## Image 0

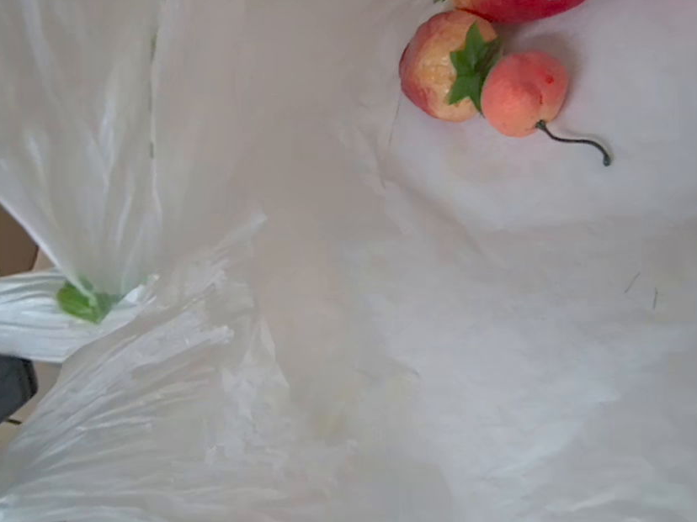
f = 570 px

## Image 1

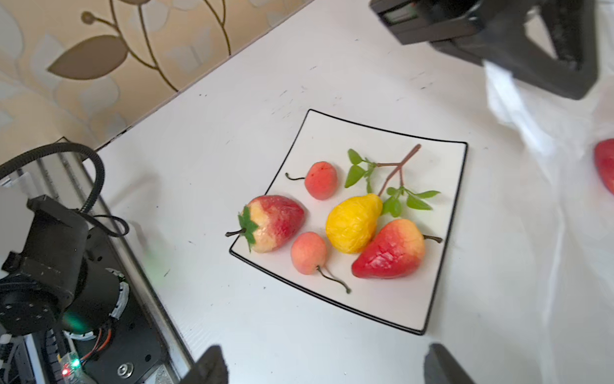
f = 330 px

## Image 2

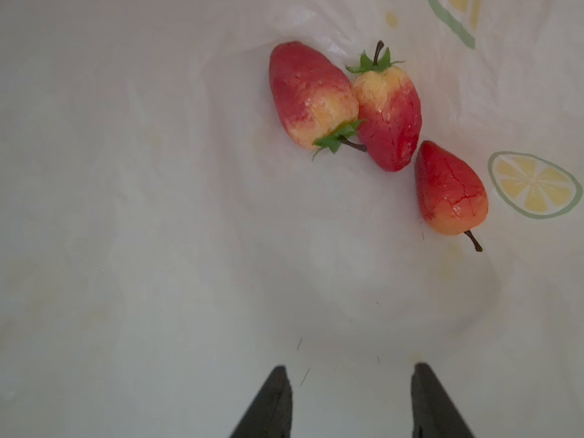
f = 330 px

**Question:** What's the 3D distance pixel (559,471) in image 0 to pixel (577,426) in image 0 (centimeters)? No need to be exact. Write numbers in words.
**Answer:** two centimetres

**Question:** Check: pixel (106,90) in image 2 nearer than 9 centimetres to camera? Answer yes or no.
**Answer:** no

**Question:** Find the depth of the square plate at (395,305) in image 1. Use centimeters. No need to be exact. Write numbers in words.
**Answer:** thirty-three centimetres

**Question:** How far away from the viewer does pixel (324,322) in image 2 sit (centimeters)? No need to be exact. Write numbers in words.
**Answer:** twenty-three centimetres

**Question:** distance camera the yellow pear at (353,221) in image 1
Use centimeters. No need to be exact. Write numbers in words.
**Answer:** thirty-three centimetres

